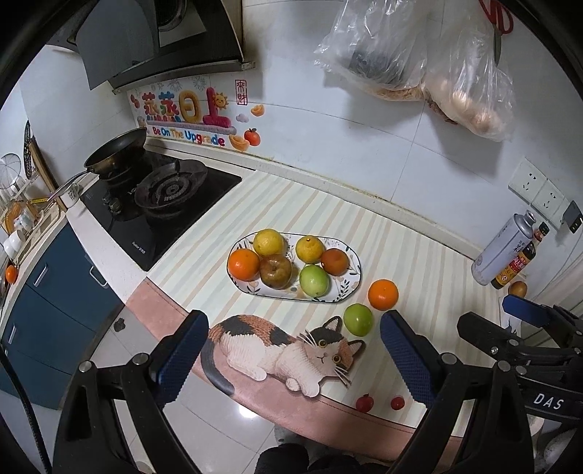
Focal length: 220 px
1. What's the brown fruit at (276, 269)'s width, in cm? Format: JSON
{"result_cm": 6.0}
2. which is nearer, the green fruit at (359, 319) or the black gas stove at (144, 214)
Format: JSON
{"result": "green fruit"}
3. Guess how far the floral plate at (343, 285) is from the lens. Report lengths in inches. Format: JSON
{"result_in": 17.7}
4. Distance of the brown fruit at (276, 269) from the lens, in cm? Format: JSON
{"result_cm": 40.7}
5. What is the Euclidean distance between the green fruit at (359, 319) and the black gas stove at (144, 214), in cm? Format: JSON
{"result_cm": 64.7}
